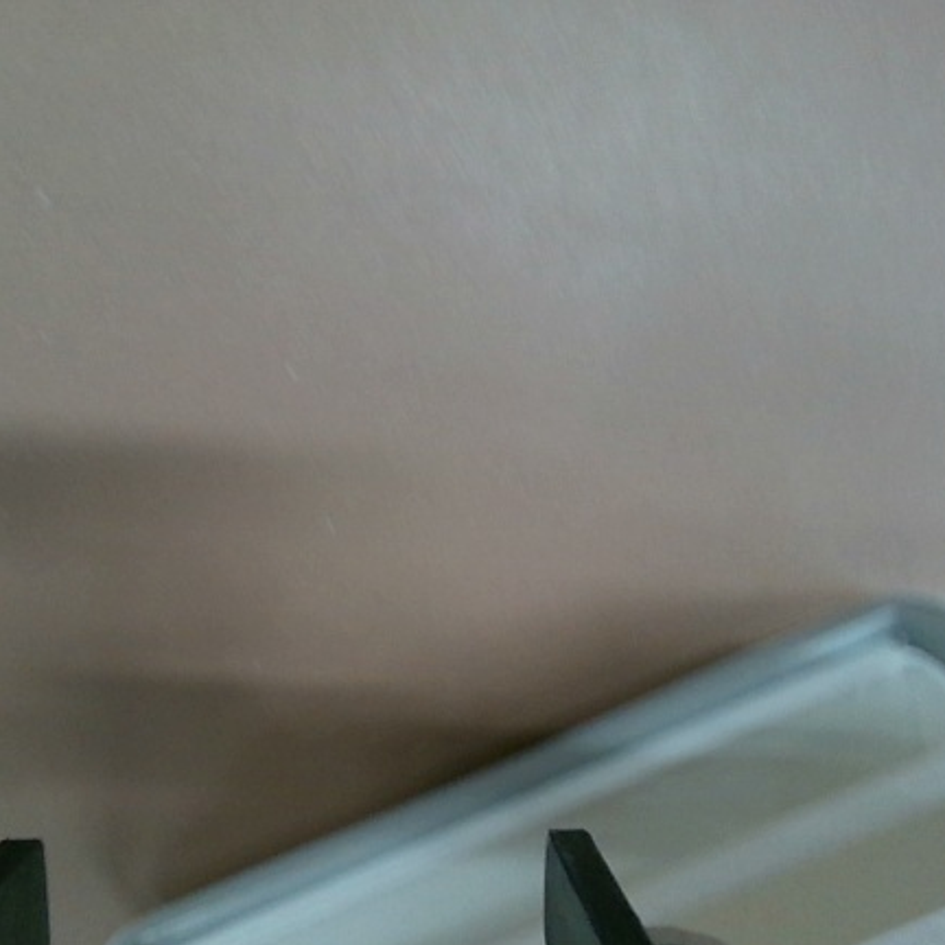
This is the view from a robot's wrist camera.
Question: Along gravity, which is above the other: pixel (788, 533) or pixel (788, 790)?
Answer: Pixel (788, 790).

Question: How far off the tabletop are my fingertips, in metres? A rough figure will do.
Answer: 0.10 m.

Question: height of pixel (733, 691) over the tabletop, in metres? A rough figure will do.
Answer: 0.02 m.

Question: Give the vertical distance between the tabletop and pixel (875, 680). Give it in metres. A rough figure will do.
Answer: 0.04 m.

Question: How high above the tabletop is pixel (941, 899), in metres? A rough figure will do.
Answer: 0.09 m.

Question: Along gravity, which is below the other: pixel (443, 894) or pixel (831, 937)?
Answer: Pixel (443, 894).

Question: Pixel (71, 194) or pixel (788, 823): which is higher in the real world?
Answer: Pixel (788, 823).

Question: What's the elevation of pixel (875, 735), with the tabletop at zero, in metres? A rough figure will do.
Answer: 0.04 m.

